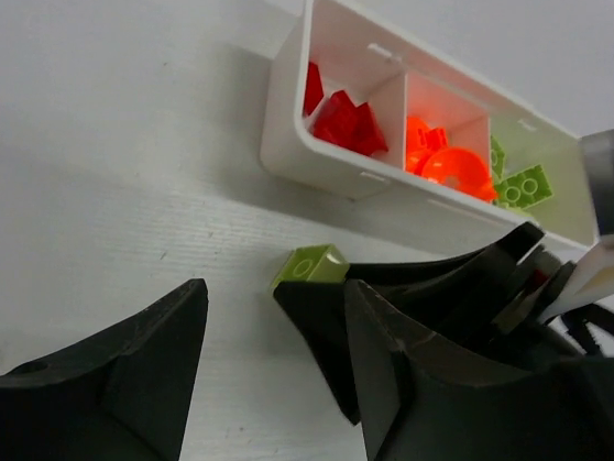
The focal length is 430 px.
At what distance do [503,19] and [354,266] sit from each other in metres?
0.360

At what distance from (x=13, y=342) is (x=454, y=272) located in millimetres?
188

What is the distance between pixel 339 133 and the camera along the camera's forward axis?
271 millimetres

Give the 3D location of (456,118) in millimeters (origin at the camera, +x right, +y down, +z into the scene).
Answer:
(116, -87, 338)

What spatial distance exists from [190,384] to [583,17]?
66.5 centimetres

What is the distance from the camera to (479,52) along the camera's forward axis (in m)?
0.418

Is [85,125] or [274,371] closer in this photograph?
[85,125]

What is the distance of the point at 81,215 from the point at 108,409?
6.38 inches

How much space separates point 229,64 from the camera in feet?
0.879

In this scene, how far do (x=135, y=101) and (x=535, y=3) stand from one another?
0.479 metres

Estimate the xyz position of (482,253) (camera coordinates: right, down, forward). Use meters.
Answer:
(0.064, 0.008, 0.157)

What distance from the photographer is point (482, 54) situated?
419mm

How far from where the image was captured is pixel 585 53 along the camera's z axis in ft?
1.783

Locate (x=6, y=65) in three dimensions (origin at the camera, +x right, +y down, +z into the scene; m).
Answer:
(-0.144, -0.079, 0.202)

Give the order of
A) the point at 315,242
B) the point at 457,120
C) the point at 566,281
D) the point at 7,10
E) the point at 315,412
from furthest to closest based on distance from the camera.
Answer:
1. the point at 457,120
2. the point at 315,242
3. the point at 315,412
4. the point at 7,10
5. the point at 566,281

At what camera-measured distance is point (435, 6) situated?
1.291 ft

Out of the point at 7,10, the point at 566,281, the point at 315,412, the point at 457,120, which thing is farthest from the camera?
the point at 457,120

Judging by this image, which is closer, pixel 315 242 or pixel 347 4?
pixel 347 4

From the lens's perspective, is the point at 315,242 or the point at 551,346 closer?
the point at 551,346

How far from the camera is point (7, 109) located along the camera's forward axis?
0.199 meters

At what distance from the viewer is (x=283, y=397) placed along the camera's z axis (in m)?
0.245

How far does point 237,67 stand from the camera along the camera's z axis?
0.887 feet

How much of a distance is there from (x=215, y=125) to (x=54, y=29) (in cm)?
9.3
